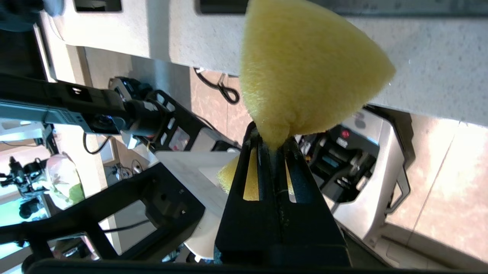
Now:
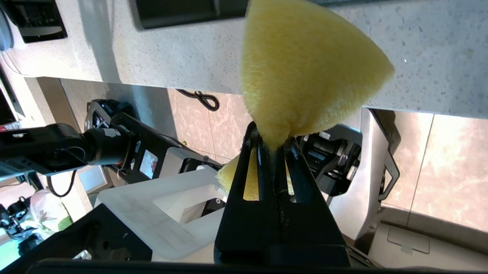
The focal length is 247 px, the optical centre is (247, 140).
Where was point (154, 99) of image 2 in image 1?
[175, 84]
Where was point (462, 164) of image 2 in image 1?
[473, 192]
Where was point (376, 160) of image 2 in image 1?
[388, 173]
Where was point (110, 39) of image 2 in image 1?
[167, 18]
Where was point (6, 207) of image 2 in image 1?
[22, 166]
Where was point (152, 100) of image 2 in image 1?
[173, 85]
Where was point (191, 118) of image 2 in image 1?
[209, 108]
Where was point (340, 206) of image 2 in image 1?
[345, 213]
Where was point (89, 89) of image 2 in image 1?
[112, 66]
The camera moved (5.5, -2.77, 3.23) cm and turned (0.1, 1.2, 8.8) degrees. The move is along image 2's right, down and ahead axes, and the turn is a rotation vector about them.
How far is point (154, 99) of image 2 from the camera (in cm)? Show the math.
Same point in image 1: (175, 84)
Lens distortion: small
Corrected for the turn = (175, 84) rotated by (-0.1, -1.2, -8.8) degrees = (162, 96)
Shift in x = 162 - 154 = 8 px, too small to triangulate
Depth by eye ≈ 207.3 cm
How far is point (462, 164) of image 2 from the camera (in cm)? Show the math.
Same point in image 1: (473, 192)
Lens distortion: small
Corrected for the turn = (473, 192) rotated by (-0.1, -1.2, -8.8) degrees = (469, 157)
Shift in x = 469 - 462 = 7 px, too small to triangulate
Depth by eye ≈ 103.0 cm
